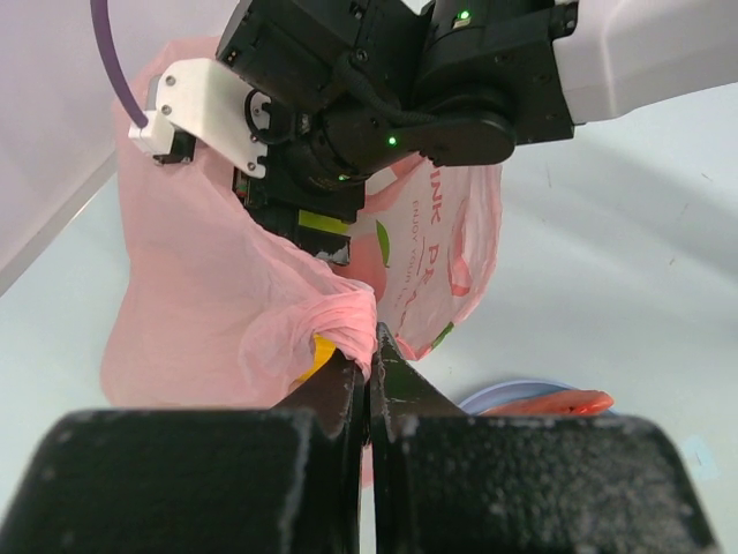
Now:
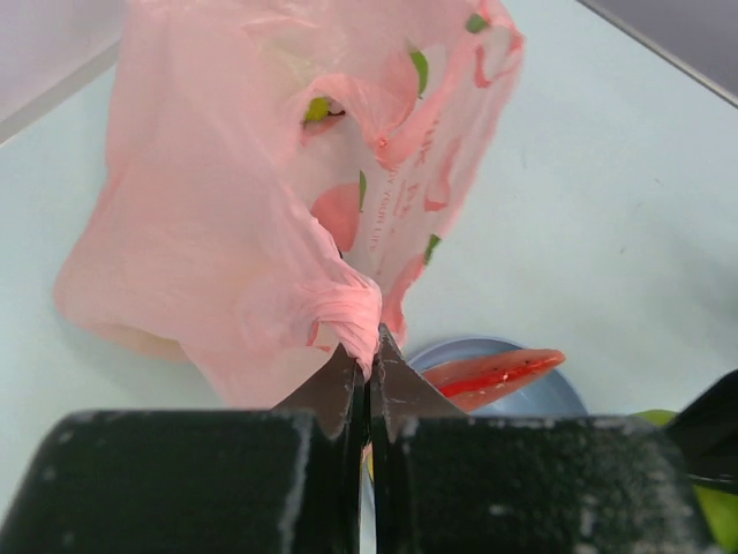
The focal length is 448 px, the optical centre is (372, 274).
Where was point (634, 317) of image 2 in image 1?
[697, 336]
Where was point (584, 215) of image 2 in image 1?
[620, 228]
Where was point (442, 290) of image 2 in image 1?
[473, 338]
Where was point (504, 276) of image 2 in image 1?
[540, 312]
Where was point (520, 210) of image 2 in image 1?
[548, 236]
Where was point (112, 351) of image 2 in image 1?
hidden
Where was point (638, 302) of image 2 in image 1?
[699, 318]
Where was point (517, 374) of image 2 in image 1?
hidden
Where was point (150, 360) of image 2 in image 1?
hidden
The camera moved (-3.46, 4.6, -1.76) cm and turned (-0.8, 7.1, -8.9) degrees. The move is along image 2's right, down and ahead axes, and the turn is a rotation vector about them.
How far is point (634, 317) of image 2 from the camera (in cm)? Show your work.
In image 1: (697, 336)
Lens distortion: small
Without the rotation = (697, 336) rotated by (0.8, -7.1, 8.9) degrees = (607, 367)
Shift in y = 367 - 317 = 50 px
Pixels from centre = 367 - 274 = 93 px
Depth = (focal length * move down - pixels from centre * move ahead) / shift = (448 * 4.6 - 93 * (-1.76)) / 50 = (2060.8 - (-163.68)) / 50 = 2224.48 / 50 = 44.5 cm
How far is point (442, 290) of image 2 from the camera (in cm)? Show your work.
In image 1: (473, 338)
Lens distortion: small
Without the rotation = (473, 338) rotated by (0.8, -7.1, 8.9) degrees = (406, 341)
Shift in y = 341 - 290 = 51 px
Pixels from centre = 341 - 274 = 67 px
Depth = (focal length * move down - pixels from centre * move ahead) / shift = (448 * 4.6 - 67 * (-1.76)) / 51 = (2060.8 - (-117.92)) / 51 = 2178.72 / 51 = 42.7 cm
